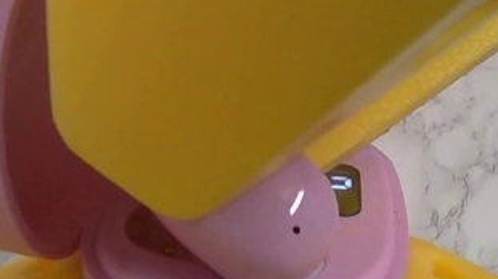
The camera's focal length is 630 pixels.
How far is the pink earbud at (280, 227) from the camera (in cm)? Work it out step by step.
Physical size ~ 1.4 cm
Opposite edges: (199, 259), (335, 206)
Apparent size = sqrt((335 - 199)**2 + (259 - 206)**2) = 146 px
Depth = focal length * physical size / apparent size = 630 * 1.4 / 146 = 6.0 cm
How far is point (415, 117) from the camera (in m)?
0.49
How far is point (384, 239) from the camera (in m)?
0.07
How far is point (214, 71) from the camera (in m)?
0.04
